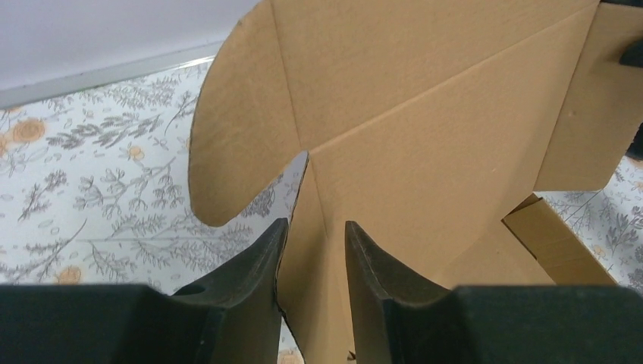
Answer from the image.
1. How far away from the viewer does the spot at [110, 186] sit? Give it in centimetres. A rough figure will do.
around 32 centimetres
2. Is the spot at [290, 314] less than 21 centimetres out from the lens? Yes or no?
yes
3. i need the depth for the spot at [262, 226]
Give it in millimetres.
around 336 millimetres
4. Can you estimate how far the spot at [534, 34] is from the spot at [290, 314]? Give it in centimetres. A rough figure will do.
around 21 centimetres
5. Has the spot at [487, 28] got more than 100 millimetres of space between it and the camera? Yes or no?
yes
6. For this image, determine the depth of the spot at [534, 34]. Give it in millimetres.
around 191 millimetres
